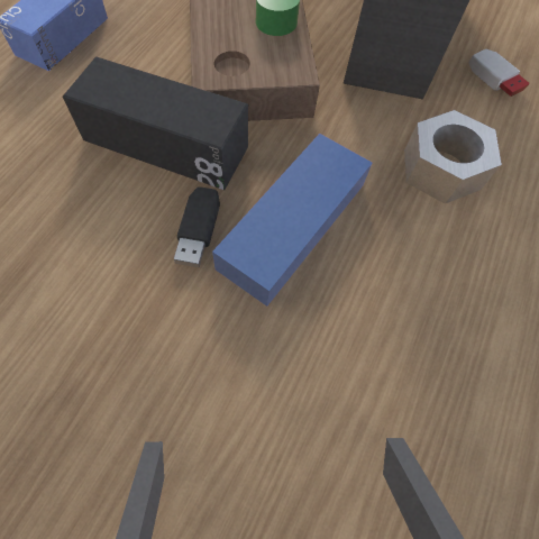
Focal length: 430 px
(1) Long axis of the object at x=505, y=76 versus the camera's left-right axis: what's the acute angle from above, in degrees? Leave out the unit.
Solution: 58
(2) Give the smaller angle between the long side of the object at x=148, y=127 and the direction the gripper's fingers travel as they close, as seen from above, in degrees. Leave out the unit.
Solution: 24
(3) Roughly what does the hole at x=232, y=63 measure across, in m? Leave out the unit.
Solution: 0.02
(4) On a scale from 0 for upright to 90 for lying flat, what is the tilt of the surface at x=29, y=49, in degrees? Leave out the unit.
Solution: 0
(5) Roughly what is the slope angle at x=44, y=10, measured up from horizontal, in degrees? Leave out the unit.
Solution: 0
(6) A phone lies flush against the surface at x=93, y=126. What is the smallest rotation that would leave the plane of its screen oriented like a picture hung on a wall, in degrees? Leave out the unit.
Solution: 0
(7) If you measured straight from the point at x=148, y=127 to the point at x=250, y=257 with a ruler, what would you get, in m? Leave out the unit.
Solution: 0.08
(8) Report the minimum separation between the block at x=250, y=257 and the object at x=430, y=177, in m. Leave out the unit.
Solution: 0.02
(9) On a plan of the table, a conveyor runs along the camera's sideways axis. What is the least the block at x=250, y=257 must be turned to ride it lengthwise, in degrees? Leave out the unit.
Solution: 54
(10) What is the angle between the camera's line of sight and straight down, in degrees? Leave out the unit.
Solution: 26
